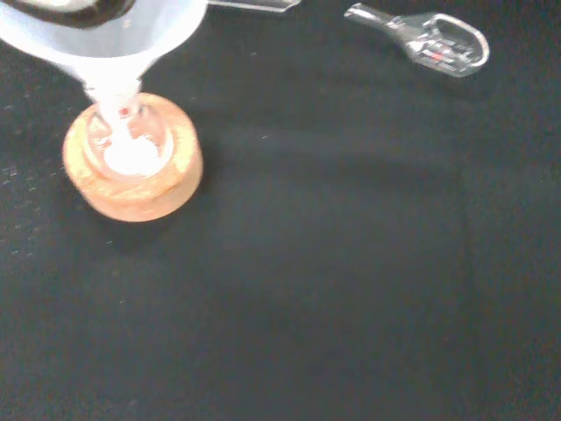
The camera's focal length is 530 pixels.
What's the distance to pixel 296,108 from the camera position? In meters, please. 0.38 meters
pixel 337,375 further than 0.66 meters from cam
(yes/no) no
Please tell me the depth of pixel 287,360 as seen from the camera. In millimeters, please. 308 millimeters
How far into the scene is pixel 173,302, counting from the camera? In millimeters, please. 320 millimeters
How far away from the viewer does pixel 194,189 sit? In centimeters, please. 35 centimeters
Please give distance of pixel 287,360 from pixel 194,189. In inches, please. 5 inches
